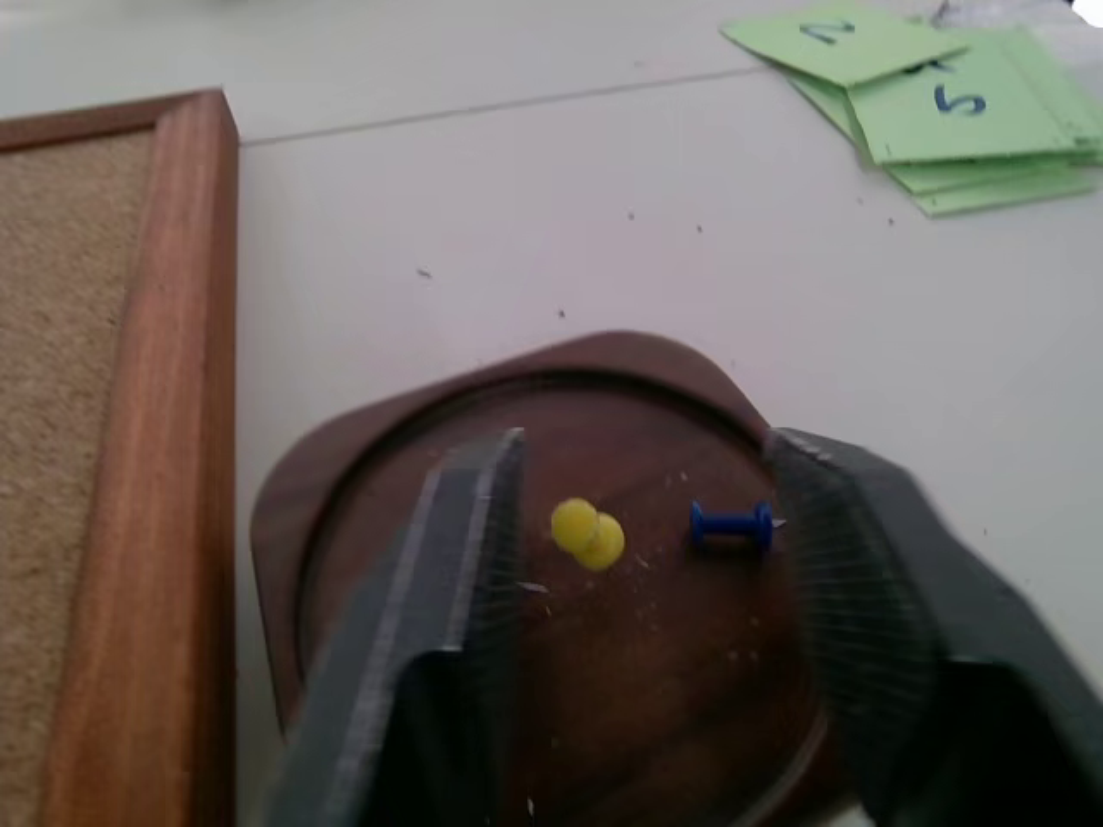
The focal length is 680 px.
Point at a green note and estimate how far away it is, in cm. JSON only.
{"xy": [967, 104], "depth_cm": 22.1}
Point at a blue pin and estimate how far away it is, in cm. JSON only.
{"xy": [760, 524], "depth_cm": 10.1}
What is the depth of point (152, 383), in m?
0.138
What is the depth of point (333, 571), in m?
0.096
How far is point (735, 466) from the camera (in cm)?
11.1
